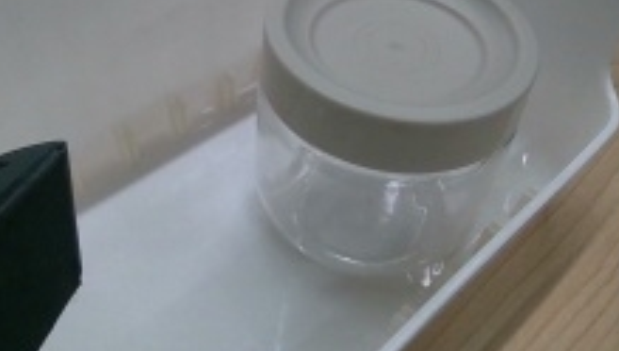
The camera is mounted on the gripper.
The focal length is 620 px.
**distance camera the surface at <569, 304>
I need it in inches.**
~8.9 in

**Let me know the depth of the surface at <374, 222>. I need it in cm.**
~18.0 cm

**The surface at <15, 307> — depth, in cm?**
~7.7 cm

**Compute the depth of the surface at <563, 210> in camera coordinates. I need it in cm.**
~25.5 cm

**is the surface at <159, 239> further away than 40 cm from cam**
nope

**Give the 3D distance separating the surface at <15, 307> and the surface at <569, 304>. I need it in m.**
~0.201 m

